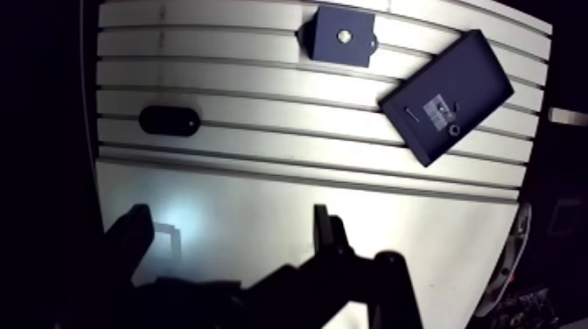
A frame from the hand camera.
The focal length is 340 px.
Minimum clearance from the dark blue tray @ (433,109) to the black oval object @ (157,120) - 0.276m
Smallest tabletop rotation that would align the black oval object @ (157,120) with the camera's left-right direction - 4°
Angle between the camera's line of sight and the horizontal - 74°
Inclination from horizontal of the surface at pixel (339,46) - 2°
